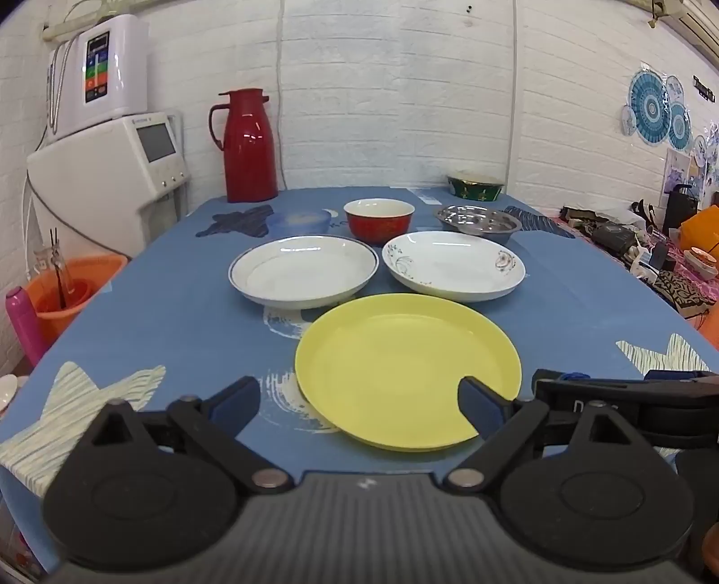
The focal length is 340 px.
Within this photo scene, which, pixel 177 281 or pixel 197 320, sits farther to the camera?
pixel 177 281

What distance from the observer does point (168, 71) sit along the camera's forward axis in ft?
2.12

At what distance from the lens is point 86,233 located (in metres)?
0.61

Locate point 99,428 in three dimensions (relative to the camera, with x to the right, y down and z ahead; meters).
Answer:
(-0.074, 0.036, 0.064)

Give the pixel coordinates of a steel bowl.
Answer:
[479,222]

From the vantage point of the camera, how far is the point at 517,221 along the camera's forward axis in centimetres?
50.7

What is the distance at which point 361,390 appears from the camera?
0.25m

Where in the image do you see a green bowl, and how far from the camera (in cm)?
(476, 184), 77.6 cm

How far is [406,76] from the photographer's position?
2.484ft

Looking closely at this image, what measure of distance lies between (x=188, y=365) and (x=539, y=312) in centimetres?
37.0

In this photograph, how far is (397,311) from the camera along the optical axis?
1.111 feet

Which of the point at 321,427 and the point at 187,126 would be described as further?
the point at 187,126

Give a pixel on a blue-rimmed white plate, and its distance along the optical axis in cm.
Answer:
(302, 272), 41.0 cm

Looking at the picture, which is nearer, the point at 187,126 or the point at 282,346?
the point at 282,346

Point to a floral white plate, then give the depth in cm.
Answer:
(454, 265), 44.2 cm

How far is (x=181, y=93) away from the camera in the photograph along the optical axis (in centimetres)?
69.1

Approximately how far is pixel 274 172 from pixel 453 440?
78.4cm

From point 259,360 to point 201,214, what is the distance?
57.2 centimetres

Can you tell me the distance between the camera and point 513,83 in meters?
0.78

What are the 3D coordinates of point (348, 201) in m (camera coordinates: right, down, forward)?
(-0.053, -0.226, 0.757)

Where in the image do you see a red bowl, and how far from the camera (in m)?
(378,220), 0.462 m

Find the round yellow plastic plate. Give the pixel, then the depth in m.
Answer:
(407, 370), 0.272 m

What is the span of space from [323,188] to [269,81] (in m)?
0.34
